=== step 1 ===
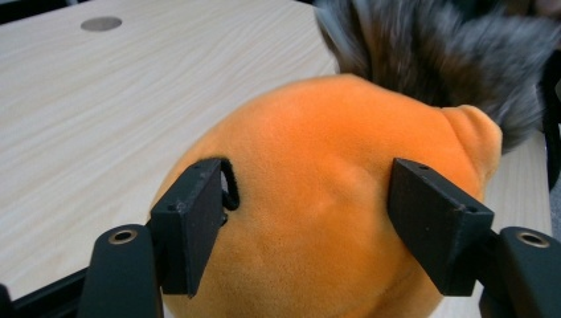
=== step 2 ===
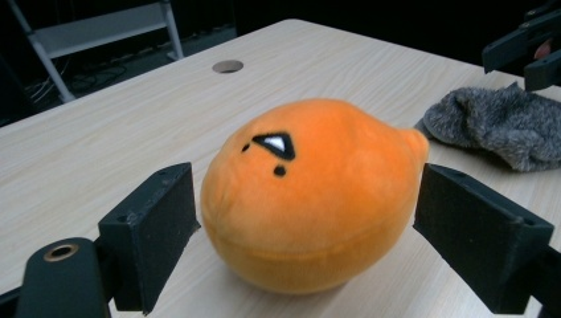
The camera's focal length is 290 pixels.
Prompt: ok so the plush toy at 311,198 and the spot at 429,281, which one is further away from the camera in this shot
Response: spot at 429,281

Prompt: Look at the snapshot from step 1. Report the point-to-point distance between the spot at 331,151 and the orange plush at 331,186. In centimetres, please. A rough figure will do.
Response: 1

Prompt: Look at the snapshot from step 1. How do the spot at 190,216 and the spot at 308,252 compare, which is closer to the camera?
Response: spot at 190,216

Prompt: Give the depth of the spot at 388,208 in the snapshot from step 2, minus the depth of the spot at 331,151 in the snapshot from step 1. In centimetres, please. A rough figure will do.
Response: 5

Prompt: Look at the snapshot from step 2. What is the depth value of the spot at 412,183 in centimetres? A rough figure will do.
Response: 16

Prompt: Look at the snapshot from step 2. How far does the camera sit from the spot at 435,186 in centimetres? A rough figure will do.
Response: 9

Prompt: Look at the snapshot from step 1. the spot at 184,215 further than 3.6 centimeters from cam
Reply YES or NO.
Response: YES

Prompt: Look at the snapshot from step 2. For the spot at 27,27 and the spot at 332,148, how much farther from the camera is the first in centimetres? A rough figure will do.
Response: 126

